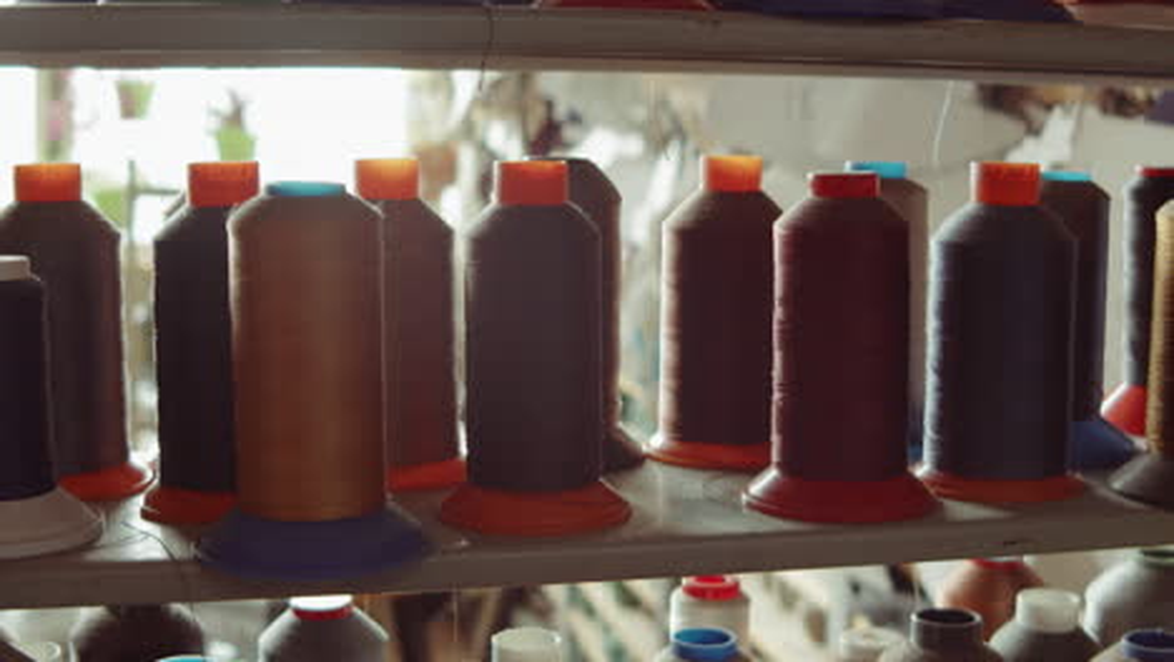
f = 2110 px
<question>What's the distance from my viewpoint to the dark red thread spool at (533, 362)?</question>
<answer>41.6 in.</answer>
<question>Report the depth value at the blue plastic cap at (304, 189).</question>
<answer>39.8 in.</answer>
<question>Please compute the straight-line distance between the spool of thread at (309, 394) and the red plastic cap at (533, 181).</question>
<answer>6.1 in.</answer>
